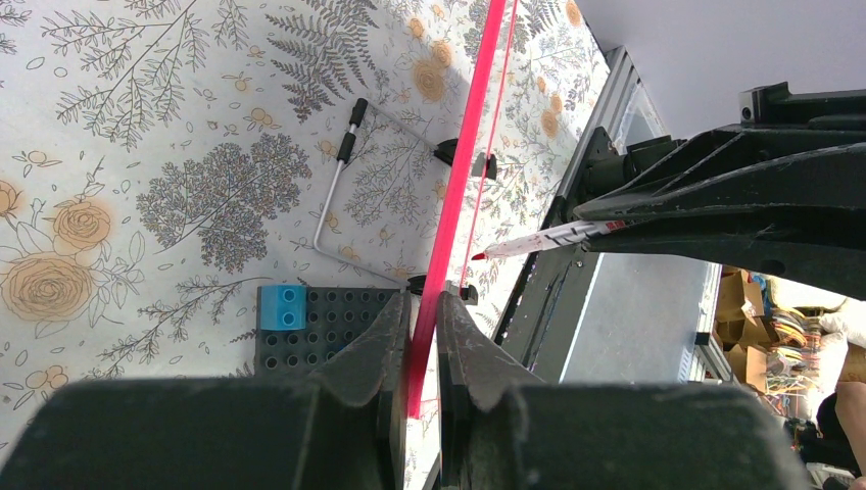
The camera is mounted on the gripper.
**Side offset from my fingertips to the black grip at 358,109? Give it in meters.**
0.068 m left

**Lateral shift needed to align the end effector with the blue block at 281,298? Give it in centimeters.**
10.8 cm left

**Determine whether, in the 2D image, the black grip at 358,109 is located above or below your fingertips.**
above

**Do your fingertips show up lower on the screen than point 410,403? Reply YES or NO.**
NO

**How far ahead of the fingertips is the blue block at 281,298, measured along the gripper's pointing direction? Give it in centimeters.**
9.3 cm

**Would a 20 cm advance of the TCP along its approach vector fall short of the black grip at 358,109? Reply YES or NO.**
YES

